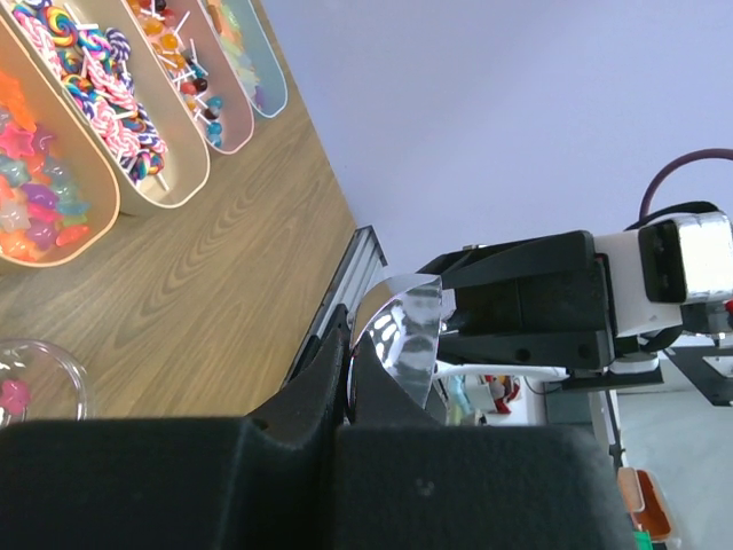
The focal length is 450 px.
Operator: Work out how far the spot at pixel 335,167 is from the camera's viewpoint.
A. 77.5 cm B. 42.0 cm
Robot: A
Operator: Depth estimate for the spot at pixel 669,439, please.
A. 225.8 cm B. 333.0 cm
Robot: A
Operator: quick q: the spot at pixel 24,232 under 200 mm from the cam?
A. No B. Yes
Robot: A
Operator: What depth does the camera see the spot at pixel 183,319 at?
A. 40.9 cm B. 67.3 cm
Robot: A
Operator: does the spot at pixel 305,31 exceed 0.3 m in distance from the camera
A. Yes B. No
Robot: A
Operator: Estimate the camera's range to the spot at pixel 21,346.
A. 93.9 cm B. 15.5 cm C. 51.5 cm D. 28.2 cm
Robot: D
